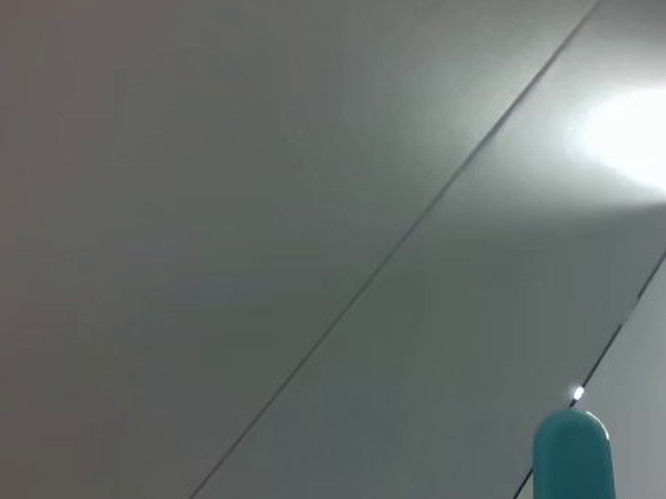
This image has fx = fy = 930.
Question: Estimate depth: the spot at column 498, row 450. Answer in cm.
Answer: 89.0

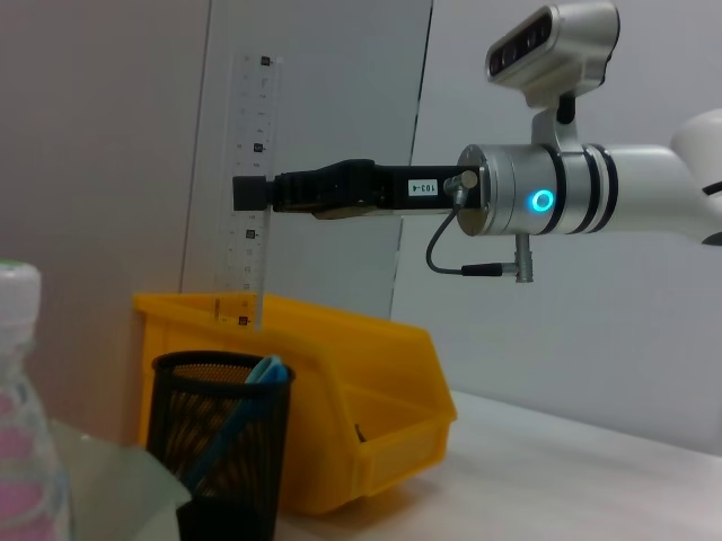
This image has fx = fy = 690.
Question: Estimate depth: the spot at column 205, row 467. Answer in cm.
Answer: 38.1

